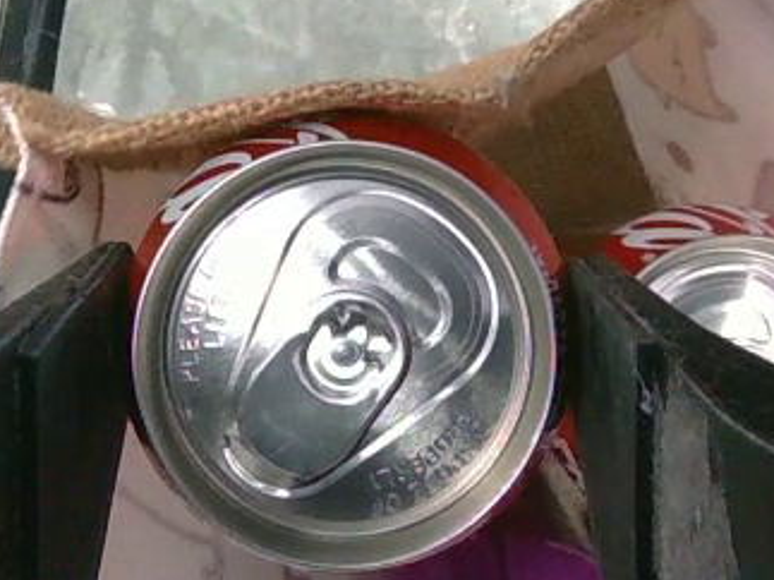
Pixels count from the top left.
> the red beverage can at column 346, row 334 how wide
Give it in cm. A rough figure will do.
approximately 5 cm
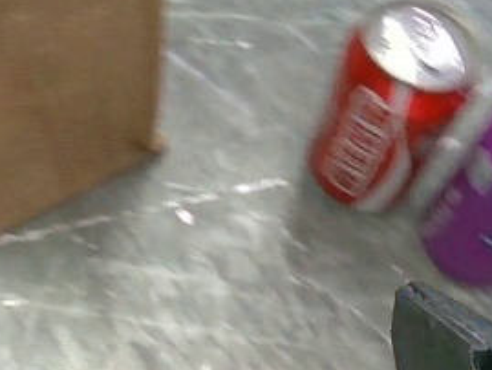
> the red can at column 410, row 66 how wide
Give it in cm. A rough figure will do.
approximately 6 cm
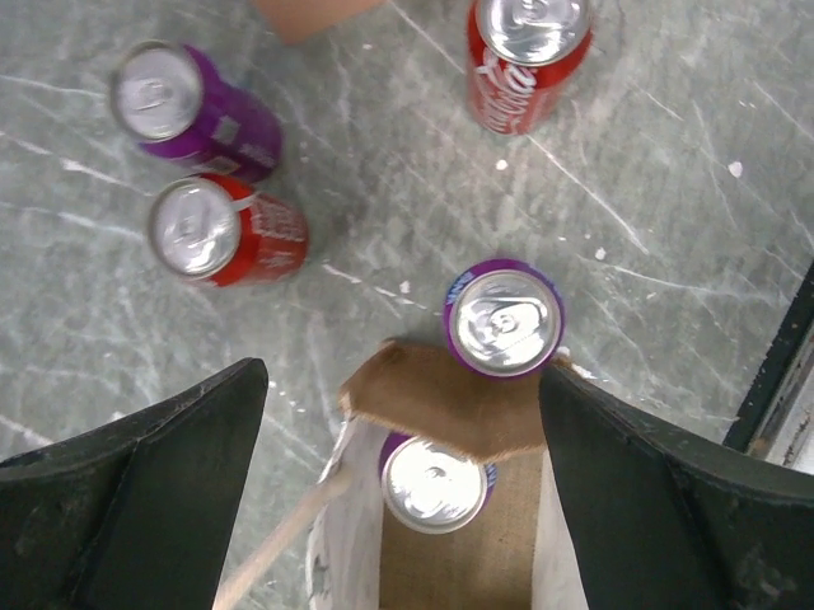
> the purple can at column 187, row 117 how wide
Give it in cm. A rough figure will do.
approximately 5 cm
